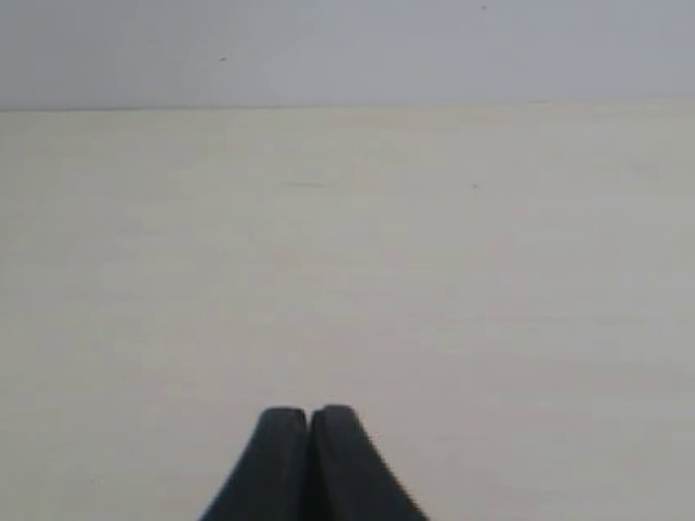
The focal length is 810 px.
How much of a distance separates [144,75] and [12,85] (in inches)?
4.63

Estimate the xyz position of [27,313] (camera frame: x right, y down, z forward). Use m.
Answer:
(-0.173, 0.029, 0.433)

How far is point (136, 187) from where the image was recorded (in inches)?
21.73

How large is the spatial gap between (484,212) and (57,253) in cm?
27.0

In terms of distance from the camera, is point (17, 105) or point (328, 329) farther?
point (17, 105)

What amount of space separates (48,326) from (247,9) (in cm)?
35.1

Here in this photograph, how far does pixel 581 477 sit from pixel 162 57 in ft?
1.626

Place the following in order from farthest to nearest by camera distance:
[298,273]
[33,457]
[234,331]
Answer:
[298,273] > [234,331] > [33,457]

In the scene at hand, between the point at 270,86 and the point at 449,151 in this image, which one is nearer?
the point at 449,151

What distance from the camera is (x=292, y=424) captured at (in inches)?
4.34

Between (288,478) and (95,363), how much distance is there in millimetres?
333

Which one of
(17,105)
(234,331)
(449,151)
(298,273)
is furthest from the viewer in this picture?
(17,105)

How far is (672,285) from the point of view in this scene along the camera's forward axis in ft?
1.553

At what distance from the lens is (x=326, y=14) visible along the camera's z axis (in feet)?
2.204

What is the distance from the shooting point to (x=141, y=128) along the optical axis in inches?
24.80

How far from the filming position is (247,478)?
0.309 ft

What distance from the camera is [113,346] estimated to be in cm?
41.4

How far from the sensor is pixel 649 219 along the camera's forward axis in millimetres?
533

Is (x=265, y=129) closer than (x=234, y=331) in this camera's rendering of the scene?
No

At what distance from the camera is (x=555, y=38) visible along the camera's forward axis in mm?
685

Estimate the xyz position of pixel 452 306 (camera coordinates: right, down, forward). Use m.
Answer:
(0.057, 0.025, 0.452)

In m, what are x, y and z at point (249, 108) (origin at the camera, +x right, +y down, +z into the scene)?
(-0.081, -0.126, 0.666)

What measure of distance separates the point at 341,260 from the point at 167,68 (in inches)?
12.05
